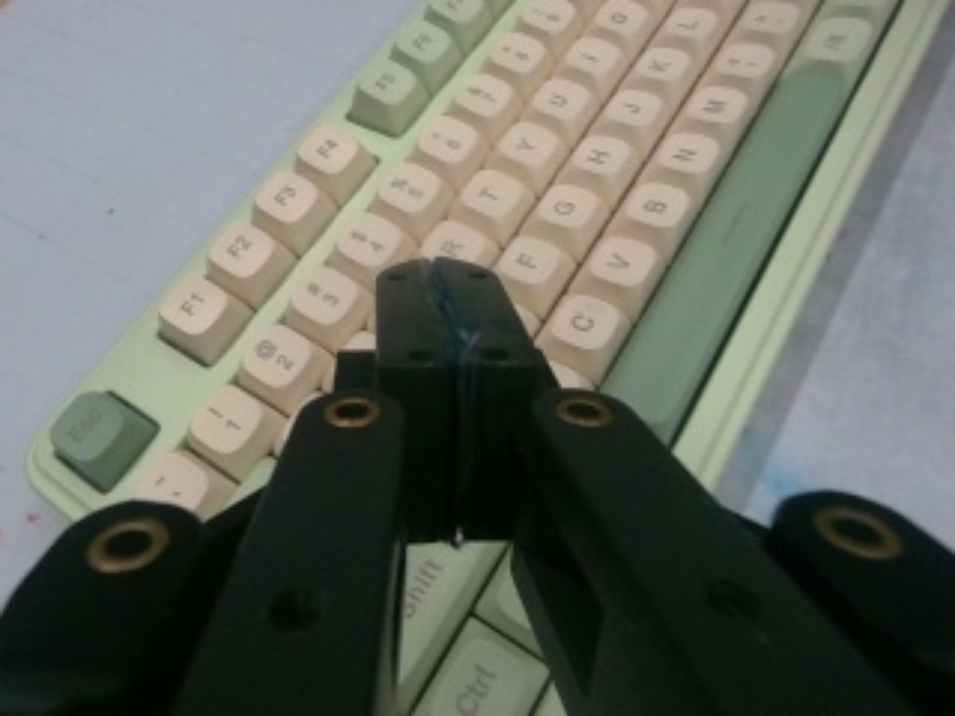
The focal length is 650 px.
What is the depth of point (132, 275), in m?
0.22
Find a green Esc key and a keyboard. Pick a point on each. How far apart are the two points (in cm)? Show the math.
Green Esc key: pixel (99, 431), depth ≈ 14.8 cm
Keyboard: pixel (613, 147), depth ≈ 16.8 cm
Difference in the image plane ≈ 14.3 cm
Depth difference = 16.8 - 14.8 = 2.0 cm
Straight-line distance = √(difference in the image plane² + depth difference²) = √(14.3² + 2.0²) = 14.4 cm
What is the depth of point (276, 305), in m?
0.17
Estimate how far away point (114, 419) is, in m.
0.15
